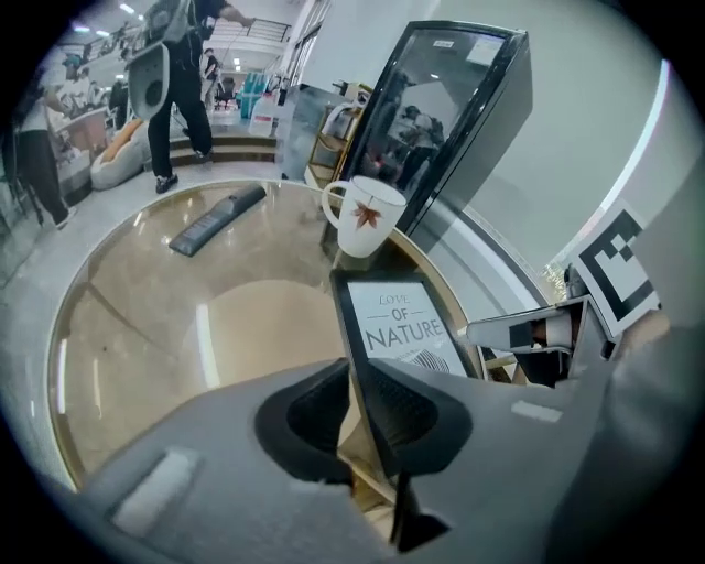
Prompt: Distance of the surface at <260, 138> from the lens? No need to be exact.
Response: Roughly 143cm from the viewpoint.

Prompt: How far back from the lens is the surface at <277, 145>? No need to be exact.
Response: Maybe 137cm.

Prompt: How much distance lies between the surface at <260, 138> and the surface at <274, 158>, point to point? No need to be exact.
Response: Around 39cm.

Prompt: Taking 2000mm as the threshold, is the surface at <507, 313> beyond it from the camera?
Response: no

